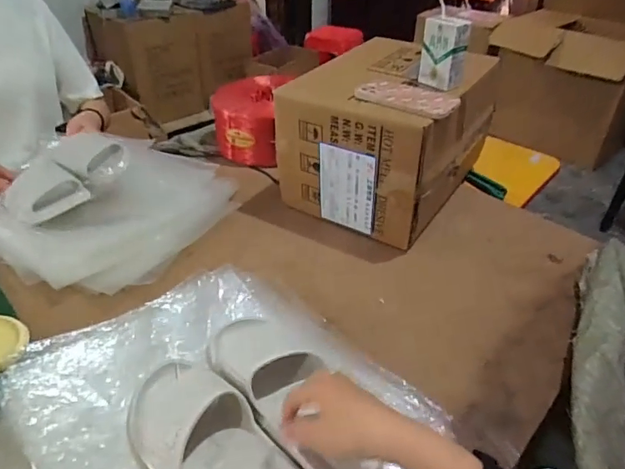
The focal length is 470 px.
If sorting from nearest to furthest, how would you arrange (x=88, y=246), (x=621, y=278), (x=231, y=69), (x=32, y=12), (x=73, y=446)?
(x=73, y=446) < (x=621, y=278) < (x=88, y=246) < (x=32, y=12) < (x=231, y=69)

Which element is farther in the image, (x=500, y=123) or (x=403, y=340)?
(x=500, y=123)

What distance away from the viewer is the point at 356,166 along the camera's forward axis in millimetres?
767

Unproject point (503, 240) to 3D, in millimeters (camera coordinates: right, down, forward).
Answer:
(342, 11, 828)

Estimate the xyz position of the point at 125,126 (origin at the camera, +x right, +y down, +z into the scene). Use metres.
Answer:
(-0.754, -0.437, 1.921)

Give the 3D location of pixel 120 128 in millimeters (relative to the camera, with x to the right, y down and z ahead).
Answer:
(-772, -429, 1918)

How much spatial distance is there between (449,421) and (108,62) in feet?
6.887

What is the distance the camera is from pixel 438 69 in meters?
0.756

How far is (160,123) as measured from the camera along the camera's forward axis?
212.3cm

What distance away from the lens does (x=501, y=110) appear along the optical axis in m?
2.104

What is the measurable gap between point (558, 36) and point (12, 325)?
6.587 ft

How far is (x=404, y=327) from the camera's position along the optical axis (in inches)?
26.78

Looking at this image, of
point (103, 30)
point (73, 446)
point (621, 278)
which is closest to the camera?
point (73, 446)

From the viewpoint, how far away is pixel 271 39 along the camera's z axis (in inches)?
97.75

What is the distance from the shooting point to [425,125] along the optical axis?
674 mm

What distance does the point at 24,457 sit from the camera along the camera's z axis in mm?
472

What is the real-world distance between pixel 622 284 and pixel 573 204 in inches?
50.43

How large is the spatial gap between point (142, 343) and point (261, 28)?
2.233 meters

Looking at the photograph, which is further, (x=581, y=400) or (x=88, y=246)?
(x=88, y=246)

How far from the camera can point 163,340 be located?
0.595 m

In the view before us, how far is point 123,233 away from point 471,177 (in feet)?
2.302

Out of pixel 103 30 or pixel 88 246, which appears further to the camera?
pixel 103 30

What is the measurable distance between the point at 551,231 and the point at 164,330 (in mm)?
666
